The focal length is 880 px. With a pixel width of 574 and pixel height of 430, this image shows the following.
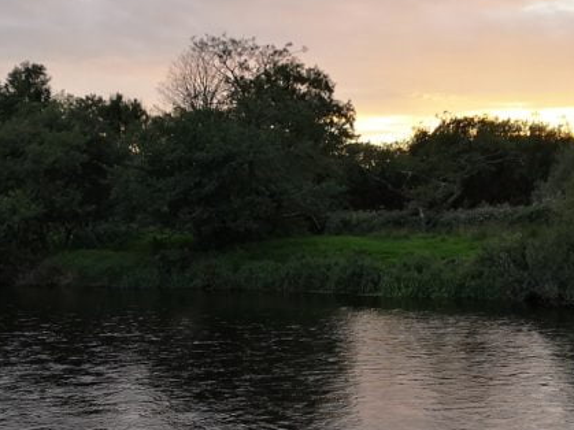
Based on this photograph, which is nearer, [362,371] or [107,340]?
[362,371]

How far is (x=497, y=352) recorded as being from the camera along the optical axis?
30012 millimetres

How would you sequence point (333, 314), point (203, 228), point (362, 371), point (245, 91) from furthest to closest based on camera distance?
point (245, 91)
point (203, 228)
point (333, 314)
point (362, 371)

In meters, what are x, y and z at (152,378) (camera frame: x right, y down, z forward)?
(-4.02, 4.92, 25.97)

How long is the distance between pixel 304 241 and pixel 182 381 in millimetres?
33046

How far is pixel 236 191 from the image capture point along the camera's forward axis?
56.9 metres

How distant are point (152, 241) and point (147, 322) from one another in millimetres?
22169

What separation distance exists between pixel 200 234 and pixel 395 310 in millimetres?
19746

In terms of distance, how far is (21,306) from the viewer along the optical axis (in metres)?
45.7

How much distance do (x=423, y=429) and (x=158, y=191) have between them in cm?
3876

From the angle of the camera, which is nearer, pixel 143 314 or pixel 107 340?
pixel 107 340

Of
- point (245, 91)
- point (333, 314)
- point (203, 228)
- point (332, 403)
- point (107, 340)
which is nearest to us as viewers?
point (332, 403)

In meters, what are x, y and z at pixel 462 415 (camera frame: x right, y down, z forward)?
(4.29, 4.92, 21.17)

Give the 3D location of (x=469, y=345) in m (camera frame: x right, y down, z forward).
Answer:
(6.59, 4.75, 31.51)

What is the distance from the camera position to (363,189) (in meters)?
79.2

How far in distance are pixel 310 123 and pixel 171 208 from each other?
23.6m

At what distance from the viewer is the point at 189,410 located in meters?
21.9

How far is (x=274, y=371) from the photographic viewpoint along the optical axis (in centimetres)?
2706

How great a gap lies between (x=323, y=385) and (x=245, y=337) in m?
9.90

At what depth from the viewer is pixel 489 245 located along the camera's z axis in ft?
152

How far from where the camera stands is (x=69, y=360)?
2902 cm

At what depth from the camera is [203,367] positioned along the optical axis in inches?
1094
